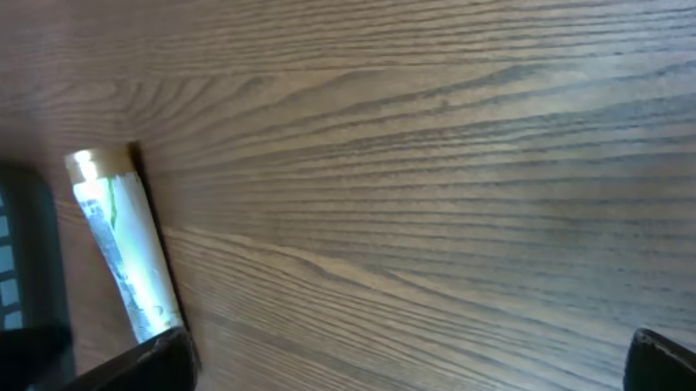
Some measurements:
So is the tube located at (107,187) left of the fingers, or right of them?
left

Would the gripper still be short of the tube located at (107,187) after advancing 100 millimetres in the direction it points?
yes

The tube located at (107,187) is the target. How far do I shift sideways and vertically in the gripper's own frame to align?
left by 246 millimetres, down by 77 millimetres

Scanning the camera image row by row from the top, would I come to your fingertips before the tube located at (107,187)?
no

